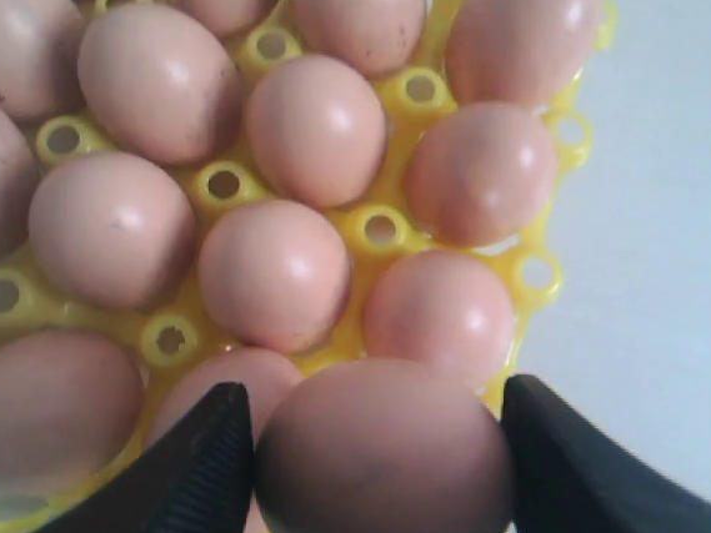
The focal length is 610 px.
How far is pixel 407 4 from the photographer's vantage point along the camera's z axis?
7.44 inches

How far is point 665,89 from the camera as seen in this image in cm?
24.7

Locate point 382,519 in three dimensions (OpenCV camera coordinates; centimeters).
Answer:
(0.4, 3.5, 8.7)

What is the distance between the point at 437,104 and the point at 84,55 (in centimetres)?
10.3

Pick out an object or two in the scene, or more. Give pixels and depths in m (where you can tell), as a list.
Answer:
- seated eggs [275,271]: 0.158 m
- brown egg [386,467]

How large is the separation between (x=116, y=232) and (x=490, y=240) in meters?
0.104

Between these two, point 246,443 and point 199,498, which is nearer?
point 199,498

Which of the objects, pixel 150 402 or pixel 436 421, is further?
pixel 150 402

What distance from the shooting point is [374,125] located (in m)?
0.179

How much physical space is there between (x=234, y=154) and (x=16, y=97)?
6.2cm

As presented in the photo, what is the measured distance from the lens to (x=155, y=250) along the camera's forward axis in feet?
0.549

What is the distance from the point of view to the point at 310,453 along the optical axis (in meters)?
0.094

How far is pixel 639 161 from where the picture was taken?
24.2 cm

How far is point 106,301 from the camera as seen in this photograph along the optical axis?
0.561ft

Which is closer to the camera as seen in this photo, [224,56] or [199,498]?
[199,498]

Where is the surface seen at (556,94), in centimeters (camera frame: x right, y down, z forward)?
(6.5, -5.5, 19.7)

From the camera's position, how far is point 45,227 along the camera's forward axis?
6.31 inches

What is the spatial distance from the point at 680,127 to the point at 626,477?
0.678 feet
